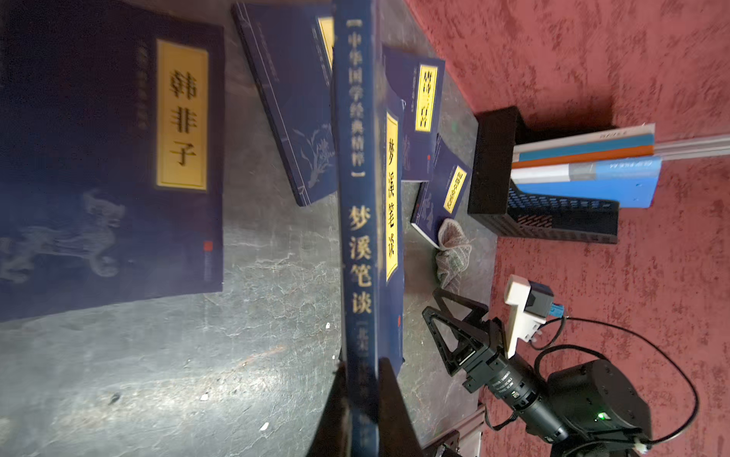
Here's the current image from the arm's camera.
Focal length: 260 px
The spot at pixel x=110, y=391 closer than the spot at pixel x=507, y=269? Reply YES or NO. YES
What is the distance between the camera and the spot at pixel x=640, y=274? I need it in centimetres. about 65.4 centimeters
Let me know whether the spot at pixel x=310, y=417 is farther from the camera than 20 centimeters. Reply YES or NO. YES
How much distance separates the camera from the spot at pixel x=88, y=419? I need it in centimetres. about 18.0 centimeters
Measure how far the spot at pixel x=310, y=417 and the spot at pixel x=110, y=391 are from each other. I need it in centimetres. about 20.8 centimeters
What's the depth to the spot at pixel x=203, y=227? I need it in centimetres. about 19.8 centimeters
